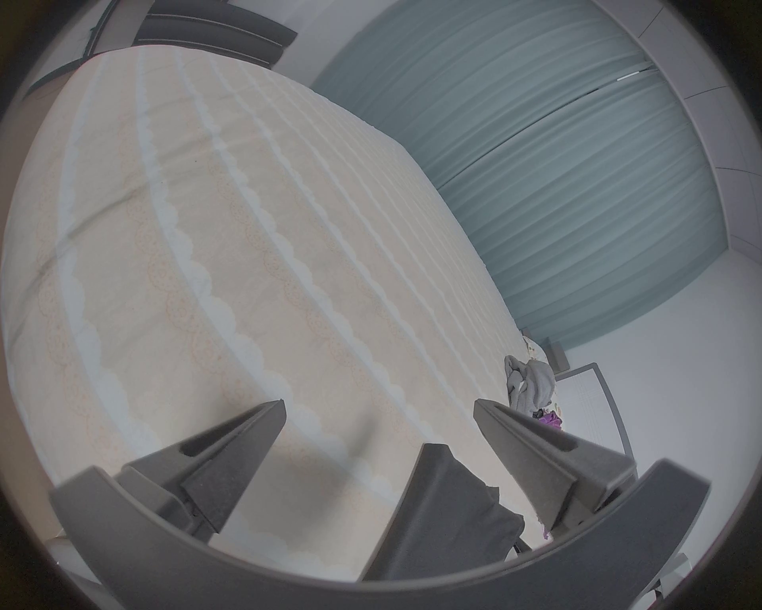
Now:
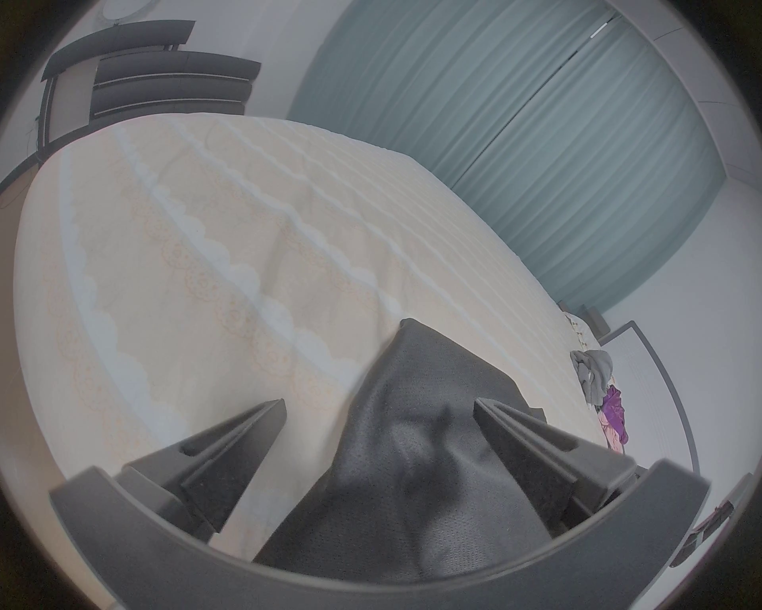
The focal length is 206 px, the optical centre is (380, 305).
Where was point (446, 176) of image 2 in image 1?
[438, 175]
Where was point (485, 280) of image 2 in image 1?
[387, 214]
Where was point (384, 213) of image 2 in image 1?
[290, 125]
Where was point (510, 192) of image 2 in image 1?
[497, 204]
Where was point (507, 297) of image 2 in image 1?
[416, 245]
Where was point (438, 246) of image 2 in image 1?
[335, 163]
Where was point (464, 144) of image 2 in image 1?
[462, 149]
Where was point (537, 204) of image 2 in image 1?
[520, 223]
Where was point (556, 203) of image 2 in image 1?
[540, 226]
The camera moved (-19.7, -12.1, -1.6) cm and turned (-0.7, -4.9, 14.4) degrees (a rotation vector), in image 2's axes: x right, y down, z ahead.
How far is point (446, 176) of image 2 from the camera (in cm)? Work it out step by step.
Same point in image 1: (438, 175)
Lens distortion: too large to triangulate
Estimated depth ≈ 129.4 cm
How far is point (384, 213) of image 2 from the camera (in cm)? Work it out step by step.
Same point in image 1: (290, 125)
Lens distortion: too large to triangulate
Estimated depth ≈ 27.7 cm
